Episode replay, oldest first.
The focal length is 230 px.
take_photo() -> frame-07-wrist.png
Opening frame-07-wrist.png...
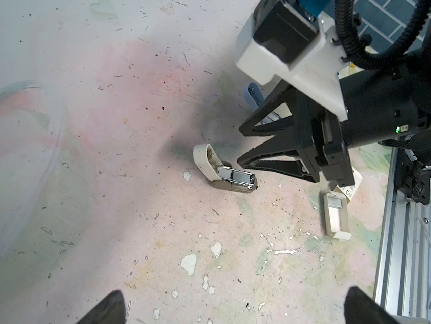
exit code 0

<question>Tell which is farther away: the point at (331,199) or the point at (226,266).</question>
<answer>Probably the point at (331,199).</answer>
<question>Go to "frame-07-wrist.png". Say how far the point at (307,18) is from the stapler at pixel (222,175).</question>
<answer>Around 19.0cm.</answer>
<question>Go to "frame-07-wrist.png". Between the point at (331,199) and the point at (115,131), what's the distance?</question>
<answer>I'd say 32.2cm.</answer>
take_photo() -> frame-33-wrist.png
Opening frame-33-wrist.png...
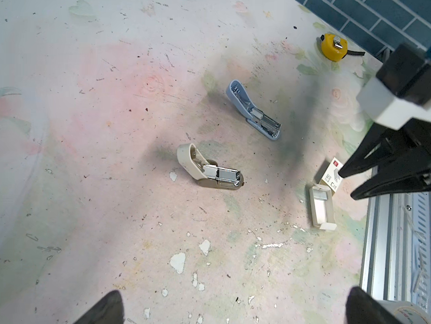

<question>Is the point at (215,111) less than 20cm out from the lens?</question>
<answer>No.</answer>
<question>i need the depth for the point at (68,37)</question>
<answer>Maybe 35.1cm.</answer>
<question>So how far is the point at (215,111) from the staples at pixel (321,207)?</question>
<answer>I get 21.9cm.</answer>
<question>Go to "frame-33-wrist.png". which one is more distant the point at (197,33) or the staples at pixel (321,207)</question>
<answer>It's the point at (197,33).</answer>
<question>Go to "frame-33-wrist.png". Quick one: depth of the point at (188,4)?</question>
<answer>Around 44.8cm.</answer>
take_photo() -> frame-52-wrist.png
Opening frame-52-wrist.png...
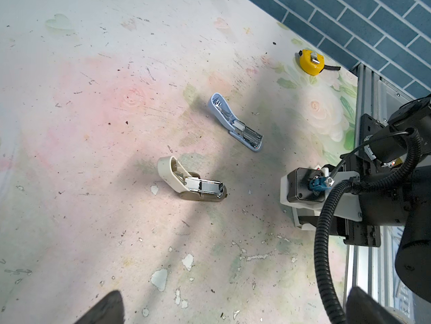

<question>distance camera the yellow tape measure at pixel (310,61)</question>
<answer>51.6cm or so.</answer>
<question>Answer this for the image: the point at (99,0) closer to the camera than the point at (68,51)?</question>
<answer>No.</answer>
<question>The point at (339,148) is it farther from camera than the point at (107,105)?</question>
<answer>Yes.</answer>
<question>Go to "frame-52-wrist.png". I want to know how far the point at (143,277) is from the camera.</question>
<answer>Close to 25.6cm.</answer>
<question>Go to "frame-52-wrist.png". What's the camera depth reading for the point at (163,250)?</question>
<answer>The point at (163,250) sits about 27.3cm away.</answer>
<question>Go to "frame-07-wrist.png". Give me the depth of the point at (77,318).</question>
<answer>Its depth is about 22.2cm.</answer>
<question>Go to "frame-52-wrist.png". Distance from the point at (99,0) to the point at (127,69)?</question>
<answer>14.9cm or so.</answer>
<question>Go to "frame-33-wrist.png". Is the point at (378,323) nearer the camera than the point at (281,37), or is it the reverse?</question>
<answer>That would be the point at (378,323).</answer>
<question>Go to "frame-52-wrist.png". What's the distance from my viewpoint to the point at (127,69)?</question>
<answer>Around 37.4cm.</answer>
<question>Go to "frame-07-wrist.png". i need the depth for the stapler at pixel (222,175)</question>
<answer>The depth is 28.3cm.</answer>
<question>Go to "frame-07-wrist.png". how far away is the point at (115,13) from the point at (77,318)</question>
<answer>38.7cm or so.</answer>
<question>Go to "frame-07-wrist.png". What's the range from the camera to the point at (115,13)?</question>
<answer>It's about 37.8cm away.</answer>
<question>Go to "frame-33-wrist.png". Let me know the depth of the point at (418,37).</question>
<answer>Looks like 54.8cm.</answer>
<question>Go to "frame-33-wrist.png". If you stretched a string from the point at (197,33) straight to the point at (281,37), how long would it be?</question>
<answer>Roughly 18.9cm in a straight line.</answer>
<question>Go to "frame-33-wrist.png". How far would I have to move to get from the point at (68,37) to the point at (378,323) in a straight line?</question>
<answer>Roughly 44.2cm in a straight line.</answer>
